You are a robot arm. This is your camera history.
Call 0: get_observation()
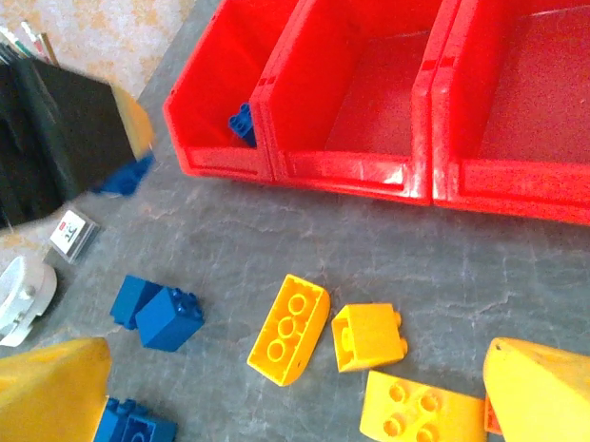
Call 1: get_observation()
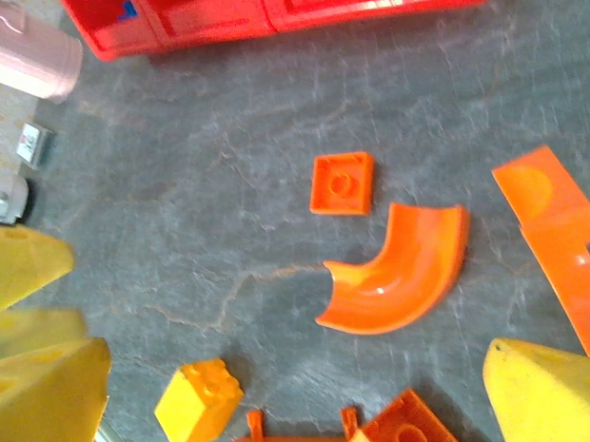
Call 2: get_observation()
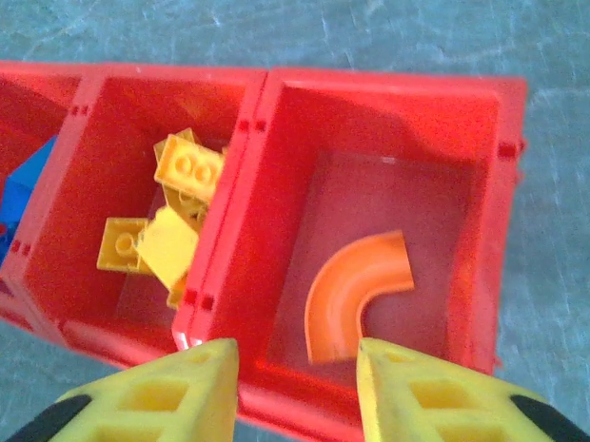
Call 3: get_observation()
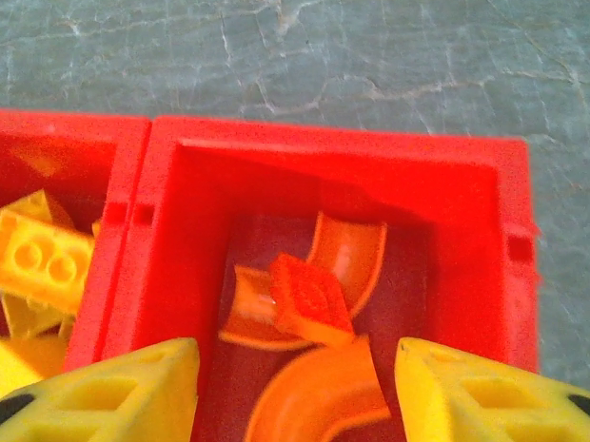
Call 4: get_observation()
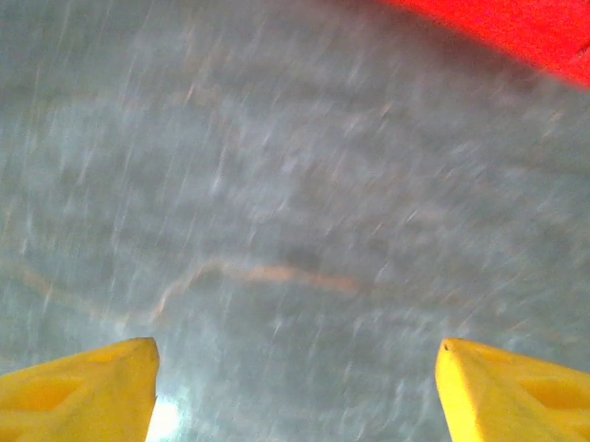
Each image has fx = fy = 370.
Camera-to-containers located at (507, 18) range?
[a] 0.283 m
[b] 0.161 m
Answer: b
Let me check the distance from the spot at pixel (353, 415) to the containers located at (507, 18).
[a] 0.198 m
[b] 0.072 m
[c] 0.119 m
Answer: a
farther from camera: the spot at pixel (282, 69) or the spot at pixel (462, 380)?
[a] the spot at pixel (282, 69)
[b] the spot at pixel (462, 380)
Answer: a
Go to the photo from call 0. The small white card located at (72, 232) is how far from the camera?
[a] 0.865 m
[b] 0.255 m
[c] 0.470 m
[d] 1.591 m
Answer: c
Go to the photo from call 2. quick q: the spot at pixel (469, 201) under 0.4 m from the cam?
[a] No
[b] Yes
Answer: b
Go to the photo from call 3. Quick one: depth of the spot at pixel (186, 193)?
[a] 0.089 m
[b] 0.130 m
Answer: b
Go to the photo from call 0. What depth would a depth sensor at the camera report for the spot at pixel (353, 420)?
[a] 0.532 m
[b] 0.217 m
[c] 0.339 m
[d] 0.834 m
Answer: b
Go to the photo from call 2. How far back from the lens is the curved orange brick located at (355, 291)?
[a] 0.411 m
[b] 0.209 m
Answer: b
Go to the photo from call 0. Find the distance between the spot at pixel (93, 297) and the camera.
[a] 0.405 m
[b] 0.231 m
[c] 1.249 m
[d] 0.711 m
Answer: a
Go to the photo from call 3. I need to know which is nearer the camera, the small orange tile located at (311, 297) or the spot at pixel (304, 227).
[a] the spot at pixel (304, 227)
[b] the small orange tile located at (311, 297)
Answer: b
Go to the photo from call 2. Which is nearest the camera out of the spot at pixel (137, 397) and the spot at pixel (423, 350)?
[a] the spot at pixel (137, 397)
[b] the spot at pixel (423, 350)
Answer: a
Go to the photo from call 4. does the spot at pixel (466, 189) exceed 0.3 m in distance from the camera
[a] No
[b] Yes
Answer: a
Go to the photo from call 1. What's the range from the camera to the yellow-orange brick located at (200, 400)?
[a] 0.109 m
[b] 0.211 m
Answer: b
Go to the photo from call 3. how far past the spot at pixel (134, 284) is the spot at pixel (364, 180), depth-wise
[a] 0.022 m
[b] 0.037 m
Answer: a
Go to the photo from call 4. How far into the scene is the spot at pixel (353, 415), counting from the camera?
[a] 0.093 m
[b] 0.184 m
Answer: b
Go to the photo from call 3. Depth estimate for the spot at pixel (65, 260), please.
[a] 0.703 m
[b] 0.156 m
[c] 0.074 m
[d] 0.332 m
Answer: b
